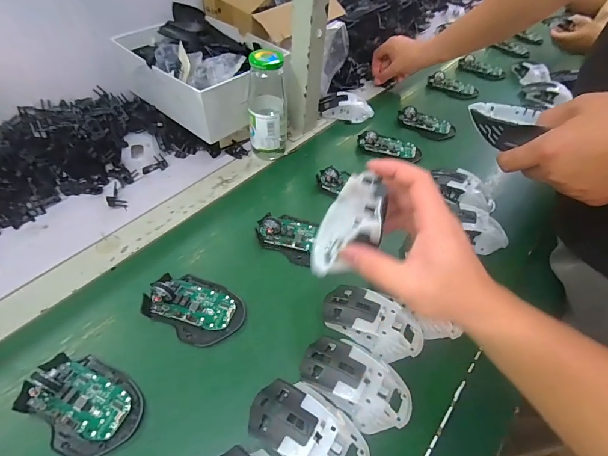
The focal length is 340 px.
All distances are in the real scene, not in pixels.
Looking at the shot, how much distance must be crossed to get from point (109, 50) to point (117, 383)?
20.91 inches

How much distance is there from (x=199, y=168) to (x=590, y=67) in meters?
0.553

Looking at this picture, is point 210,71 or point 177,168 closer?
point 210,71

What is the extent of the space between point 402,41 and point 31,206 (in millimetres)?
712

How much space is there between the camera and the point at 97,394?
1.084ft

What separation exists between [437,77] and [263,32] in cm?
42.9

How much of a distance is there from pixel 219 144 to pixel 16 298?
0.352 m

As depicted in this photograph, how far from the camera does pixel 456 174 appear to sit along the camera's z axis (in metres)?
0.542

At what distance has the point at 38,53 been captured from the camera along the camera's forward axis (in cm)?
50.9

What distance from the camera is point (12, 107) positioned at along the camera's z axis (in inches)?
19.71

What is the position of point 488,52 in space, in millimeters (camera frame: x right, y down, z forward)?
(518, -493, 948)

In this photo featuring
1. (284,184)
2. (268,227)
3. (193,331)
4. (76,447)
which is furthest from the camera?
(284,184)

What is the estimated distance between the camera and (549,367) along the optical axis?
255 millimetres

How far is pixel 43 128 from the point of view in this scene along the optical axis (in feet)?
1.631

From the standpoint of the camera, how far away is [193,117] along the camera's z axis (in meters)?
0.517

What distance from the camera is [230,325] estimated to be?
0.387 meters

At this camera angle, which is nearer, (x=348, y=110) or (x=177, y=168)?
(x=177, y=168)

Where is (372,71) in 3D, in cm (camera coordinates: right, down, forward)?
(15.8, -35.9, 77.8)

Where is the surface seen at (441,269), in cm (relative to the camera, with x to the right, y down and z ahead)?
(10.4, 3.2, 25.5)

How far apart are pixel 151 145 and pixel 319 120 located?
1.005 ft

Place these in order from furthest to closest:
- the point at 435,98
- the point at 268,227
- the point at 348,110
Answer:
the point at 435,98
the point at 348,110
the point at 268,227

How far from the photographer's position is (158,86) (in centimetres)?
53.4

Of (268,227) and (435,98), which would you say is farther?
(435,98)
